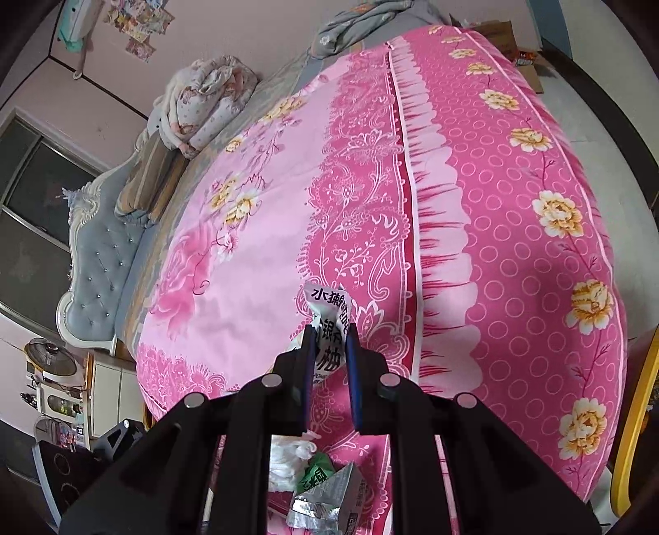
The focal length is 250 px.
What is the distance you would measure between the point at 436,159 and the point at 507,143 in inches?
3.19

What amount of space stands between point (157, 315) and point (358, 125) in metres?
0.58

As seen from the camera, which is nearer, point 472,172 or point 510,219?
point 510,219

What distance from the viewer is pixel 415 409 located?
0.211 ft

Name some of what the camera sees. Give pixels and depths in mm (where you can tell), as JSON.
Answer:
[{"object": "wrapper", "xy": [329, 329], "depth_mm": 121}, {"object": "grey headboard", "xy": [98, 263]}]

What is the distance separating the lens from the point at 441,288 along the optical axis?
7.14 inches

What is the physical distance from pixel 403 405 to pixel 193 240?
0.59 metres

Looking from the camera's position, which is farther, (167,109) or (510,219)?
(167,109)

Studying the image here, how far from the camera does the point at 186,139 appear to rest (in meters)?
1.26

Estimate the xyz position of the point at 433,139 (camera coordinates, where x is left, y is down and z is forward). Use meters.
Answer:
(-0.113, -0.142, 0.239)

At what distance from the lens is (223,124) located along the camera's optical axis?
120.8 centimetres

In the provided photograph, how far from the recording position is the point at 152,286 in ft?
2.84

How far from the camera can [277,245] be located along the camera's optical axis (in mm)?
329

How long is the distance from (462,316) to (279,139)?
48.5 centimetres

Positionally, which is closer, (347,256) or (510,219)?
(510,219)

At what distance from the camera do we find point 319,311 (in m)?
0.12

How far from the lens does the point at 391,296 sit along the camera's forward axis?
20.4cm

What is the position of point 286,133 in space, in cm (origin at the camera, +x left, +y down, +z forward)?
(9.3, -27.7, 47.0)
